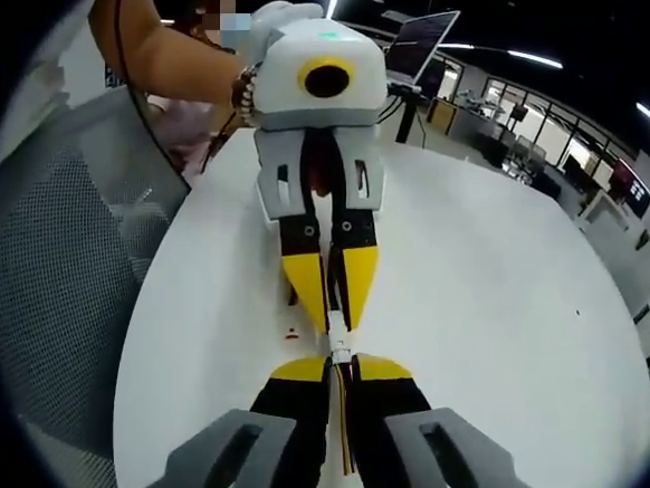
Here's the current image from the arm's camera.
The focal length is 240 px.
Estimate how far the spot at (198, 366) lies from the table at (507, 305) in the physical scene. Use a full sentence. The real-world distance between the table at (507, 305) and the spot at (198, 366) is approximately 313 millimeters.
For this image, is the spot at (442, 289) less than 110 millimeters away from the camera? no
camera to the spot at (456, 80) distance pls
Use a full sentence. The range from the camera to the spot at (456, 80) is 3977 millimeters.
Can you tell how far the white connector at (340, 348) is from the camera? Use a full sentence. The range from the camera to the white connector at (340, 348) is 127 millimeters.
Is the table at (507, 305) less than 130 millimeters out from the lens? no
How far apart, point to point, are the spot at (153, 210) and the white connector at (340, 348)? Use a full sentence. As the crow flies, the spot at (153, 210) to the white connector at (340, 348) is 247 millimeters.
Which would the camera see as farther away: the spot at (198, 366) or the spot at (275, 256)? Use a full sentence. Depth comparison of the spot at (198, 366) and the spot at (275, 256): the farther is the spot at (275, 256).
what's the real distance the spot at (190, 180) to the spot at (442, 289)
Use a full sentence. Between the spot at (190, 180) and the spot at (442, 289), the distance is 353 millimeters.
